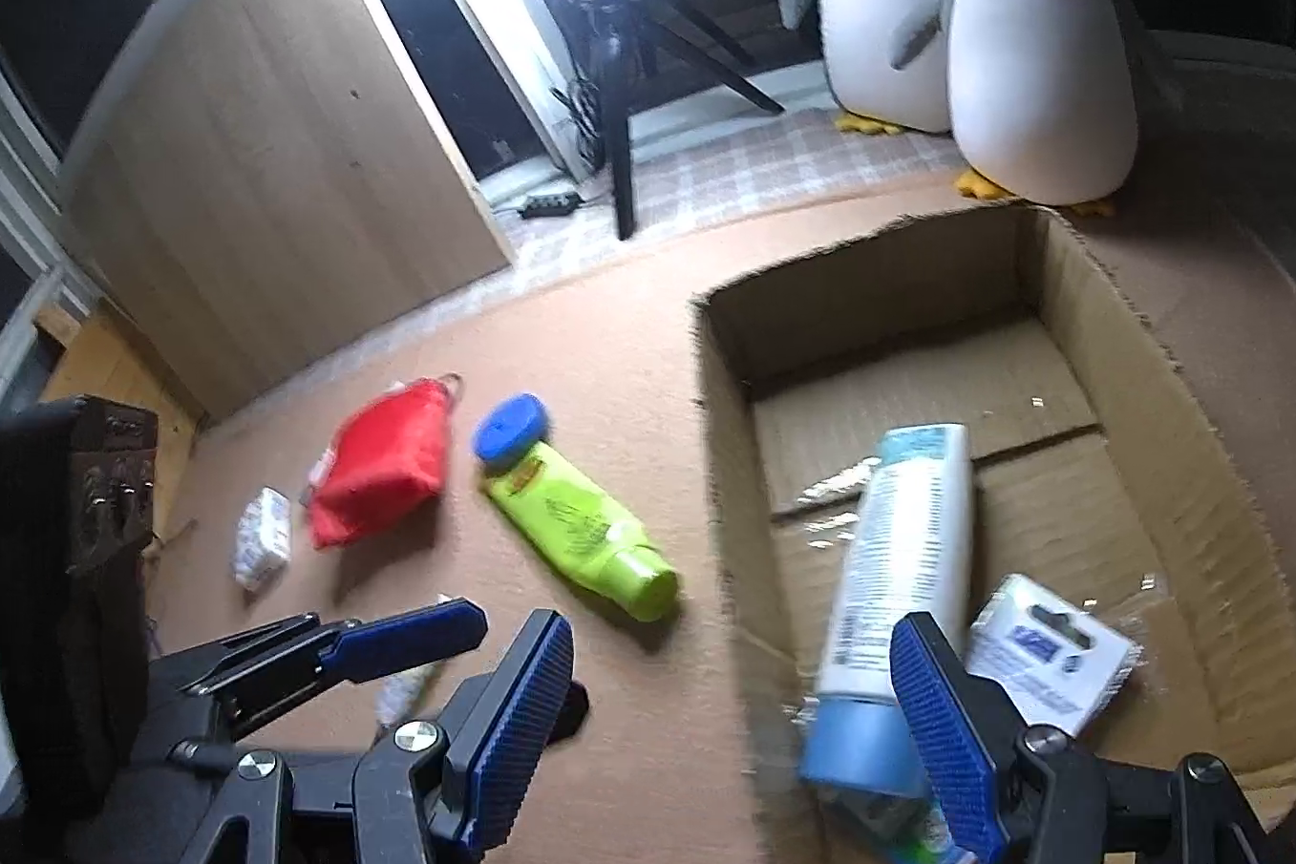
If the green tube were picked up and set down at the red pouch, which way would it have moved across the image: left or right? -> left
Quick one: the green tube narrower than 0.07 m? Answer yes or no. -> yes
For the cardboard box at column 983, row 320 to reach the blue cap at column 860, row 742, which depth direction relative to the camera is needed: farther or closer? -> closer
